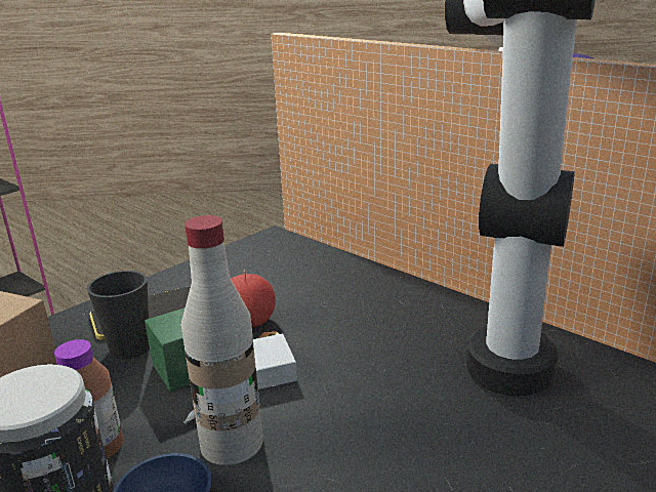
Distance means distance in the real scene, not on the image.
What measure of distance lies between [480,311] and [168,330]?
1.294 feet

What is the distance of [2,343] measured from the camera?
25.82 inches

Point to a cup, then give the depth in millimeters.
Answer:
[122,312], 719 millimeters

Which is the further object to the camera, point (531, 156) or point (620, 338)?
point (620, 338)

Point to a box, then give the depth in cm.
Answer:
[274, 362], 68.8 cm

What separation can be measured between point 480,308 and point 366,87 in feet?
1.163

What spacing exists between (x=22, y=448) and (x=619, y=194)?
63.4 centimetres

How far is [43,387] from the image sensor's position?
495mm

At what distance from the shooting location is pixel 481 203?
59.7 cm

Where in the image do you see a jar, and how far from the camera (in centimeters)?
[40,433], 46.4 centimeters

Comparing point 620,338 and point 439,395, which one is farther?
point 620,338

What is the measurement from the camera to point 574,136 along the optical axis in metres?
0.715

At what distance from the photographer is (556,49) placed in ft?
1.618

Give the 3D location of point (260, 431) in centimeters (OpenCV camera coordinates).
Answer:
(-6.4, 17.7, 60.3)

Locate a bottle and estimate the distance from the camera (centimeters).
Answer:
(219, 351), 53.5 centimeters

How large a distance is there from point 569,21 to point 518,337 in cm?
31.7

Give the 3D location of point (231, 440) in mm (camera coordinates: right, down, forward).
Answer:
(-88, 177, 575)

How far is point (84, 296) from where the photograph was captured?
2422 mm

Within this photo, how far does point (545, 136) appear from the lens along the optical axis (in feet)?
1.769

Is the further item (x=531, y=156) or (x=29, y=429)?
(x=531, y=156)

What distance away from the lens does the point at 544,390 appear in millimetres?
664
